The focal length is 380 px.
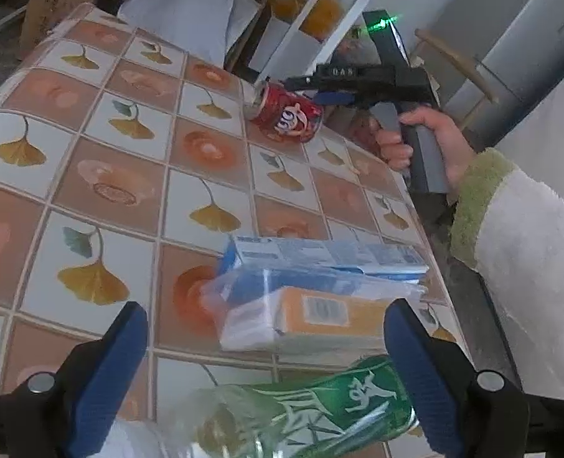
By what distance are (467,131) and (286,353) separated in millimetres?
1734

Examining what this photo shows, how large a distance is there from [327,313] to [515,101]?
7.328ft

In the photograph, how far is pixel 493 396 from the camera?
73 mm

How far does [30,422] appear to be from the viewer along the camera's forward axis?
2.38 inches

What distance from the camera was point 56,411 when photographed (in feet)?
0.22

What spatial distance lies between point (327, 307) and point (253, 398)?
0.270 feet

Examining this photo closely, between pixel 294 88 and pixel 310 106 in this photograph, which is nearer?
pixel 294 88

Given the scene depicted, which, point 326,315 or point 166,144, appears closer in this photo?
point 326,315

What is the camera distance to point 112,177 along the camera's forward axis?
0.33 meters

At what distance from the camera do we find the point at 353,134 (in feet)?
5.67

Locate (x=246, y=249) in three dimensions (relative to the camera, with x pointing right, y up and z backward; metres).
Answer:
(-0.027, -0.015, -0.289)

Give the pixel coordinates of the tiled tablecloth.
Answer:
[66,200]

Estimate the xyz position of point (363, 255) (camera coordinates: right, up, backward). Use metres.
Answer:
(0.074, -0.024, -0.342)

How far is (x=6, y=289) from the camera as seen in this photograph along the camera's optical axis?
0.679 feet

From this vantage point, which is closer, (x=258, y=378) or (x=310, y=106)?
(x=258, y=378)

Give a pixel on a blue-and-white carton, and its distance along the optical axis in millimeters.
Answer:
(322, 259), 315 millimeters

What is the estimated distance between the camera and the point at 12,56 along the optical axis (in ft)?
3.30

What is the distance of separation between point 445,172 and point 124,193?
0.33 m

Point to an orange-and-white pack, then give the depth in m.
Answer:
(315, 318), 0.241 m

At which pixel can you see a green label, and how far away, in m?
(266, 430), 0.182 m

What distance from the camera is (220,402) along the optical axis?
0.19 m
